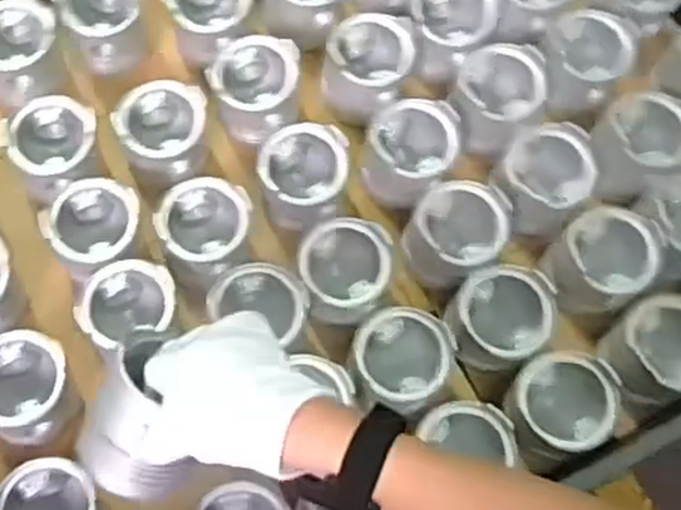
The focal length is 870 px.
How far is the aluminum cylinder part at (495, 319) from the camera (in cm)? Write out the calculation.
Endpoints: (445, 317), (558, 317)
Actual size ≈ 10.5 cm
Size in the image = 558 − 445 = 113 px
Distance = focal length × actual size / size in the image = 870 × 10.5 / 113 = 80.8 cm
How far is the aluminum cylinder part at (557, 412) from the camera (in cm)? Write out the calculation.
Endpoints: (514, 428), (616, 380)
Actual size ≈ 10.0 cm
Size in the image = √((616 − 514)² + (428 − 380)²) = 113 px
Distance = focal length × actual size / size in the image = 870 × 10.0 / 113 = 77.0 cm
